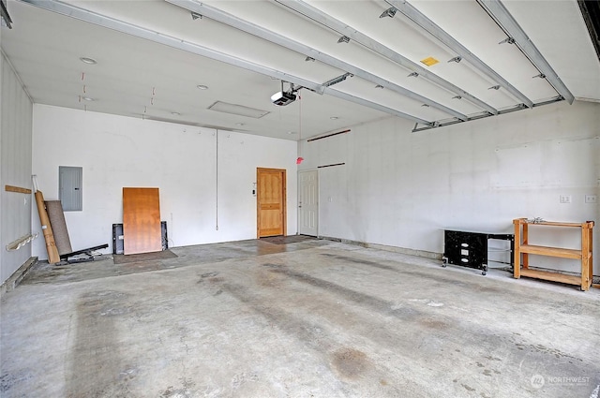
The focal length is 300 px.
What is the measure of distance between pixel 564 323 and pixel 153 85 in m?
6.18

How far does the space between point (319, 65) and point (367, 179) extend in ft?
13.8

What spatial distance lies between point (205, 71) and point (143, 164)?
365 centimetres

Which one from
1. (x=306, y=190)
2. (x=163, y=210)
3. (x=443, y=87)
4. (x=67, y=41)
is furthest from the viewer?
(x=306, y=190)

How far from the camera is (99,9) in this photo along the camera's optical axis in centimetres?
263

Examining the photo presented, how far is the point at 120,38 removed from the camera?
3.36m

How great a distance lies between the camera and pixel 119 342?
100 inches

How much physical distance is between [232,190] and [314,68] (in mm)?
5118

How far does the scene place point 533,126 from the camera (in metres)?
4.88

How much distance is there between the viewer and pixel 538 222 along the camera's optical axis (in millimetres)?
4492

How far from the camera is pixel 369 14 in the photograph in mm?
2625

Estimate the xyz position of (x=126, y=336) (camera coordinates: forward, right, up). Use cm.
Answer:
(265, -156, -124)

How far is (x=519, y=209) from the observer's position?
5.05 m

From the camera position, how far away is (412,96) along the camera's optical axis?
453cm

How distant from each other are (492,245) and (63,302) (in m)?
6.55

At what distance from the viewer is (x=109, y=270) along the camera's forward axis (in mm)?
5070

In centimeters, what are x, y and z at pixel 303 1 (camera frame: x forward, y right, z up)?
(241, 3, 162)

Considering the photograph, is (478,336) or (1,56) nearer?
(478,336)

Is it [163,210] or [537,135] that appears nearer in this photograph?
[537,135]

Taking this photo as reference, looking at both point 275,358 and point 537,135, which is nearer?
point 275,358

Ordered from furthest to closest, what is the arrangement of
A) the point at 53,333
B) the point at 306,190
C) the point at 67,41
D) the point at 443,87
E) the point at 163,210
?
1. the point at 306,190
2. the point at 163,210
3. the point at 443,87
4. the point at 67,41
5. the point at 53,333

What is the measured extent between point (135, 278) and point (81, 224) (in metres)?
2.72

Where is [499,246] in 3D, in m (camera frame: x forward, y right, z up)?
(5.25, 3.54, -0.85)
